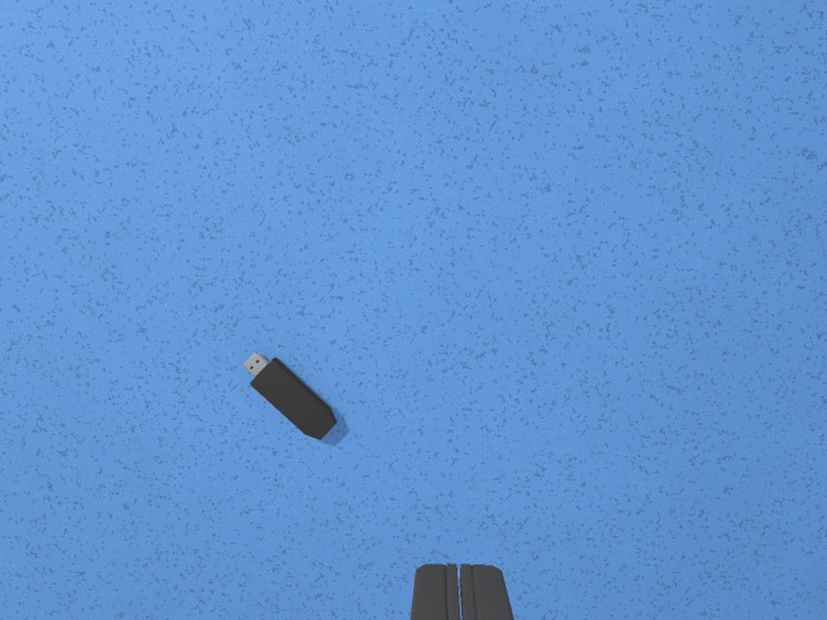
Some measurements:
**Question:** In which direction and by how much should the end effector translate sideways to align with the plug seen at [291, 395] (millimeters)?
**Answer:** 61 millimetres left.

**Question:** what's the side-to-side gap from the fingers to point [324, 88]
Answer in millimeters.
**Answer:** 46 millimetres left.

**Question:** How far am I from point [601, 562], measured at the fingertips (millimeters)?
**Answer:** Roughly 140 millimetres.

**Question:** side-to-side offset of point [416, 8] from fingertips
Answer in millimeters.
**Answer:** 11 millimetres left.

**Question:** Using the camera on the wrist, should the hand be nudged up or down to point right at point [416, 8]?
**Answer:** Up.

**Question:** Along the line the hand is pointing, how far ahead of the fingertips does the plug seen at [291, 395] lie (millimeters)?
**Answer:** Roughly 99 millimetres.

